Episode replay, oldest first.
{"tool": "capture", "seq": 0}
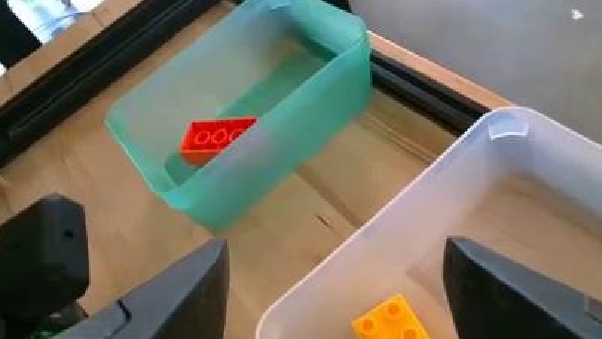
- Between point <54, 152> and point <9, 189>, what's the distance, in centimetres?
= 5.5
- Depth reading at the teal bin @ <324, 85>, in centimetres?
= 33.6
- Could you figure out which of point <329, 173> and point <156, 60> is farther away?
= point <156, 60>
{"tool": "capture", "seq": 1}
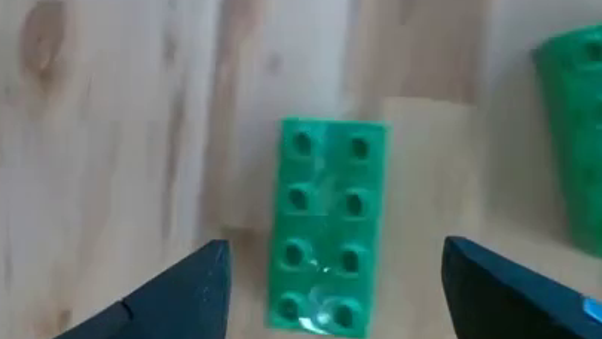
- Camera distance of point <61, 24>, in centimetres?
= 17.2
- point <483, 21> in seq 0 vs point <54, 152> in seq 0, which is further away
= point <483, 21> in seq 0
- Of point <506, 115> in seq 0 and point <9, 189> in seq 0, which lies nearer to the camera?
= point <506, 115> in seq 0
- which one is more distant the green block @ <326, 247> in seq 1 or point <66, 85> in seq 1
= point <66, 85> in seq 1
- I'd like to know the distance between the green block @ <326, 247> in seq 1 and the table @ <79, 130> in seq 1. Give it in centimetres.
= 10.0
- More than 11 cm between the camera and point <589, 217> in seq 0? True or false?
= true
